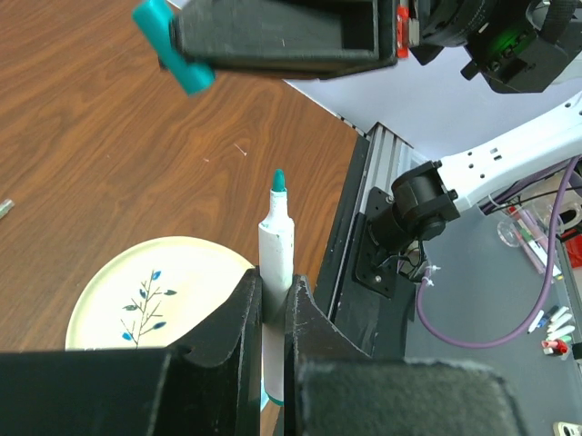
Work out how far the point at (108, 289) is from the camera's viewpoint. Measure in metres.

about 0.338 metres

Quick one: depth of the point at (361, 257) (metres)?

about 0.519 metres

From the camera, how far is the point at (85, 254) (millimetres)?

about 351 millimetres

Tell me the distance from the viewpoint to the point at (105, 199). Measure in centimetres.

about 38.9 centimetres

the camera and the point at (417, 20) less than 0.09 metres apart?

no

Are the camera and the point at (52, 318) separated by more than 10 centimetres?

yes

